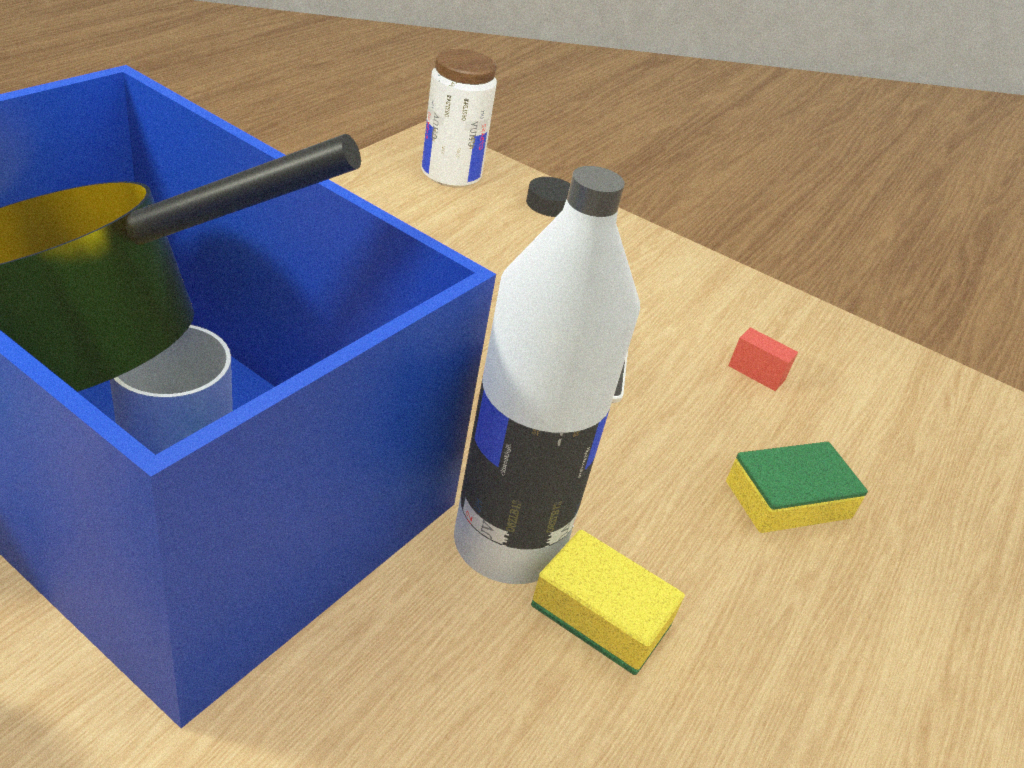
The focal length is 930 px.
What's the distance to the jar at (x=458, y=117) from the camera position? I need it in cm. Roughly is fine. 107 cm
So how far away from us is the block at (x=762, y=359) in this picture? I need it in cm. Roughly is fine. 92 cm
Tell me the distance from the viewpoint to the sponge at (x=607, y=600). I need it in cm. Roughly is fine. 64 cm
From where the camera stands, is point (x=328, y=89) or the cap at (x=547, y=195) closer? The cap at (x=547, y=195)
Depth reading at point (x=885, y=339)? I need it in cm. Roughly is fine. 103 cm
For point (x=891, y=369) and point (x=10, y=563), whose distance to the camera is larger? Point (x=891, y=369)
